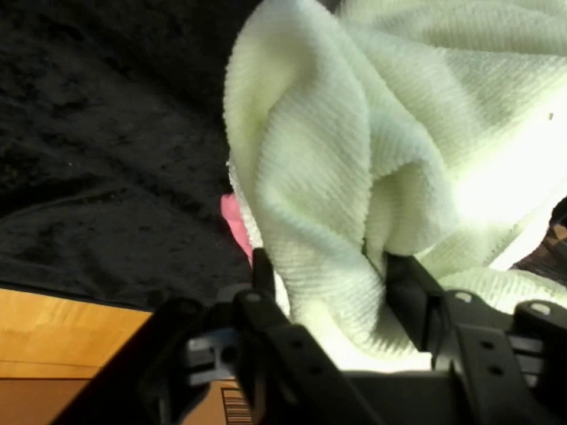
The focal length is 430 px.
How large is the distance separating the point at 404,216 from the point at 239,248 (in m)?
0.220

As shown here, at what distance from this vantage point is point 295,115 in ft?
0.444

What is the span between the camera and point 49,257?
0.307m

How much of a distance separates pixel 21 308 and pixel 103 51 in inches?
9.42

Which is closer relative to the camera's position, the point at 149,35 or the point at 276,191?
the point at 276,191

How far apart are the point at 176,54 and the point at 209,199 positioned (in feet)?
0.357

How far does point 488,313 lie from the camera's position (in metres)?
0.124

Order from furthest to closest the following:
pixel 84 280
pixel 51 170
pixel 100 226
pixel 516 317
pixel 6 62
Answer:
pixel 84 280, pixel 100 226, pixel 51 170, pixel 6 62, pixel 516 317

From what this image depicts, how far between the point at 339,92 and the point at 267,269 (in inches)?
2.40

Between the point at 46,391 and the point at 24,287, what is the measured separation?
0.537ft

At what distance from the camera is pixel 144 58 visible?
22.4 cm

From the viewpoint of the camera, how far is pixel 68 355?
16.10 inches

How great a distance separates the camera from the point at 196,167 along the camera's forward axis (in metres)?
0.283

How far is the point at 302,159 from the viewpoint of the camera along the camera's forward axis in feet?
0.453

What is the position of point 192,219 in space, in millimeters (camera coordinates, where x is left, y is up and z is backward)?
(67, -5, -316)

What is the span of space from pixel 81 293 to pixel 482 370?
0.327m

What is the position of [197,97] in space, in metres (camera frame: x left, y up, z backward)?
(0.050, 0.067, -0.247)

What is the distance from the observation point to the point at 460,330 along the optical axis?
0.344 ft

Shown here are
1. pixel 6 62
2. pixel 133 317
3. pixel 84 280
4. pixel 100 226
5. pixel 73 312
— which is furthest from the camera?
pixel 133 317

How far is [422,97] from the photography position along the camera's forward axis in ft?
0.491

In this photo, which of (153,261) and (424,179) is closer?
(424,179)

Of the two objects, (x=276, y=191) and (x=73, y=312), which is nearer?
(x=276, y=191)

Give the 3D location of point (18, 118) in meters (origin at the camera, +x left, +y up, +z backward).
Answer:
(0.146, 0.052, -0.229)
